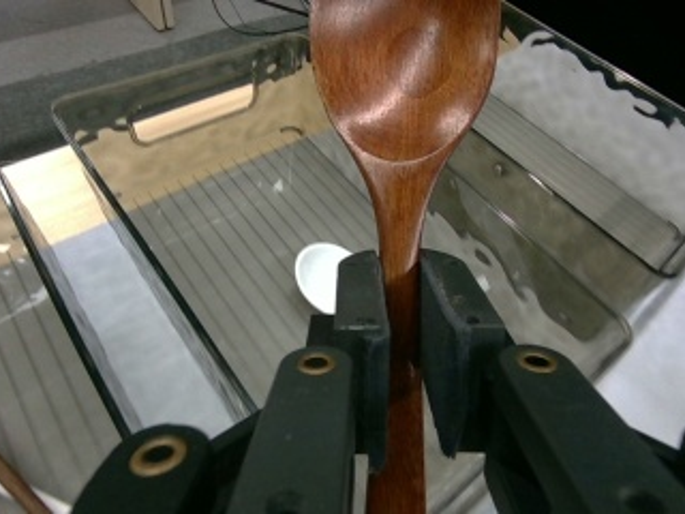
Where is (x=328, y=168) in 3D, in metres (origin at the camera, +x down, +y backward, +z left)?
(-0.064, -0.337, 0.010)

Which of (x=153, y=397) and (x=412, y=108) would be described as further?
(x=153, y=397)

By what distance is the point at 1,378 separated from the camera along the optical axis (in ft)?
0.746

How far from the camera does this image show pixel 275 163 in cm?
33.4

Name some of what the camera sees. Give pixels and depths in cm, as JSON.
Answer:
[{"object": "wooden spoon", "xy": [403, 97], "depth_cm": 8.6}]

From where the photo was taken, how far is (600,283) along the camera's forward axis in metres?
0.249

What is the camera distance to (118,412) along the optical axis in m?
0.155

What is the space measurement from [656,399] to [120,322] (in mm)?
308

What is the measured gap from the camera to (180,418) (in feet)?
0.746

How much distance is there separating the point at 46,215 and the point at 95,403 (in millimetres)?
128

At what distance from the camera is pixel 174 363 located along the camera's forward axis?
0.800ft

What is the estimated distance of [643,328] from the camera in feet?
0.962

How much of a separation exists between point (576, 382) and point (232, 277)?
0.773ft

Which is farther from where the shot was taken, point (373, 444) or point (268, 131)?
point (268, 131)

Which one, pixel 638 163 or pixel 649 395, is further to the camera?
pixel 638 163

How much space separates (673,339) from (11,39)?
177.1 cm

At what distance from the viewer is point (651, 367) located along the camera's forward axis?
0.911 feet

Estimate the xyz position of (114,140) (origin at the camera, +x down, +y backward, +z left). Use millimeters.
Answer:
(-67, -271, 131)
